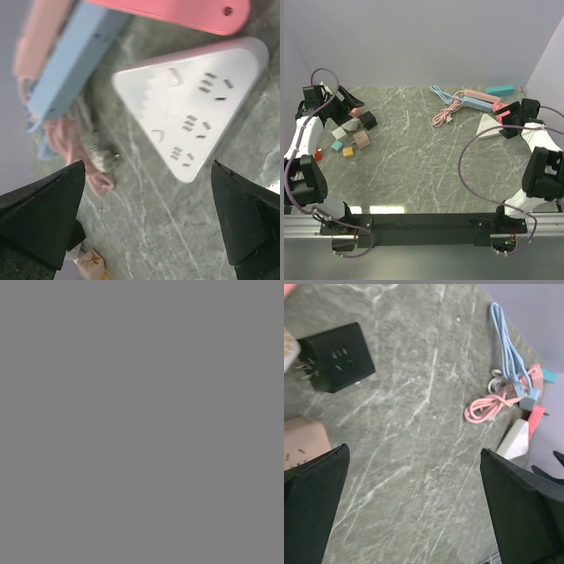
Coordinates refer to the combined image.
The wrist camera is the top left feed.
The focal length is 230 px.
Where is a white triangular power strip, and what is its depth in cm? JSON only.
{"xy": [197, 114], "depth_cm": 19.3}
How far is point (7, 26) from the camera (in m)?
0.358
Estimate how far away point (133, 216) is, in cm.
41.9
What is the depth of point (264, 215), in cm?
7.4
